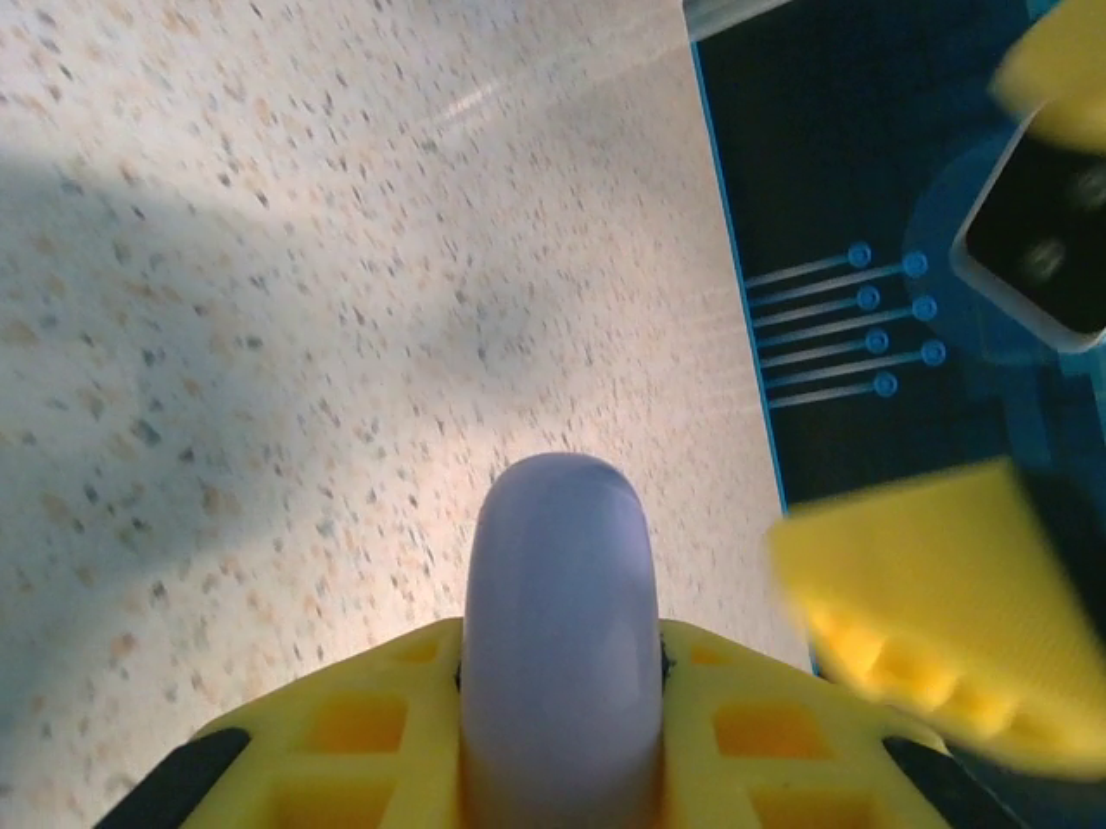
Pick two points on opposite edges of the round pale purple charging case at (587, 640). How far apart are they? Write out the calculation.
True size ≈ 1.9 cm
Endpoints: (464, 640), (659, 640)
Size in pixels = 659 - 464 = 195 px
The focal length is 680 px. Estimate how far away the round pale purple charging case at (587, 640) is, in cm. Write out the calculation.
Depth = focal length · true size / size in pixels = 680 · 1.9 / 195 = 6.6 cm
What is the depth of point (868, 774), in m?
0.06
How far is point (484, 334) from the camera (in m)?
0.20
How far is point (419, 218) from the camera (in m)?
0.18
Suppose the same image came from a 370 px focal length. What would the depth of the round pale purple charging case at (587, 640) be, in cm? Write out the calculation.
Depth = focal length · true size / size in pixels = 370 · 1.9 / 195 = 3.6 cm
